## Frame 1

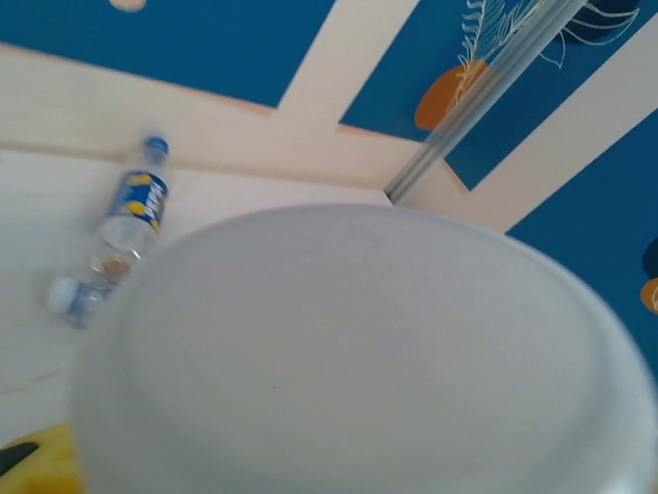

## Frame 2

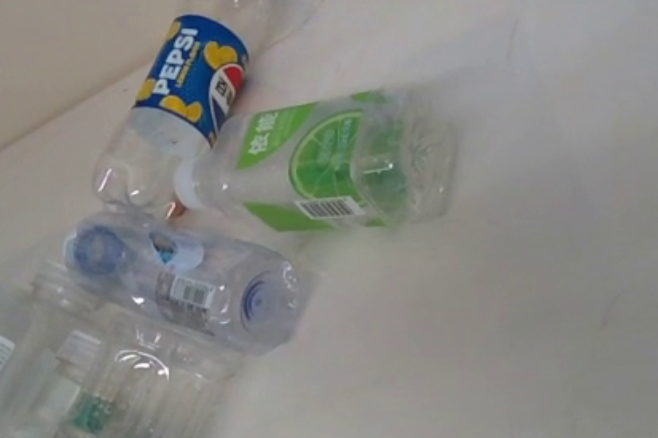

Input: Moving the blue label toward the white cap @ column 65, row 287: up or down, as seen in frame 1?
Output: down
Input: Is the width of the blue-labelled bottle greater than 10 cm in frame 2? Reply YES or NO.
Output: NO
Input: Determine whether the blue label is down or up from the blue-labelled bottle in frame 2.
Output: up
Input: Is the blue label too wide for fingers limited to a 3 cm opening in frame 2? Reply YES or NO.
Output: YES
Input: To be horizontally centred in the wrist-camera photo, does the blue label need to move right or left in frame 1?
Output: right
